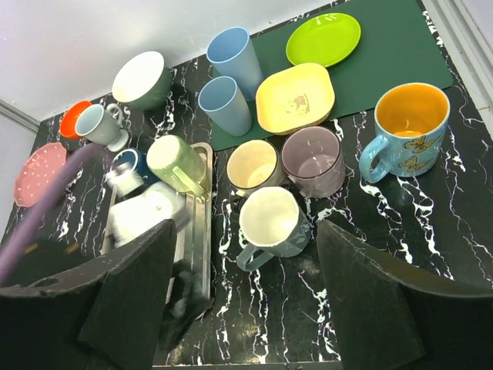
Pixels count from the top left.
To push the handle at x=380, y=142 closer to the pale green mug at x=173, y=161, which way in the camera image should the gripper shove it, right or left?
Left
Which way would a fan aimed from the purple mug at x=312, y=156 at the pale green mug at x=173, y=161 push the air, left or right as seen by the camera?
Left
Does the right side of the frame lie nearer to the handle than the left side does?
Yes
